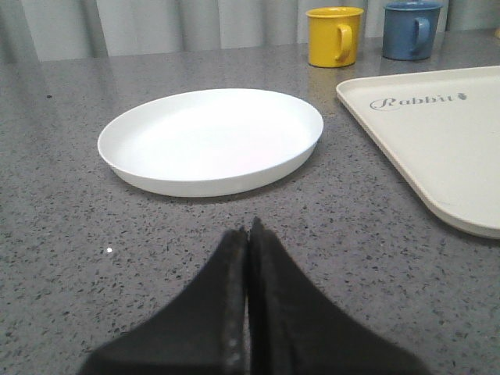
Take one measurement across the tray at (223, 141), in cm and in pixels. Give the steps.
Actual size ≈ 17.3 cm
Edges: (101, 155), (322, 130)
Size in the image = √((322 - 101)² + (155 - 130)²) = 222 px
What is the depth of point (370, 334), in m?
0.067
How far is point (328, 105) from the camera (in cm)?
41.0
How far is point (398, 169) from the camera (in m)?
0.267
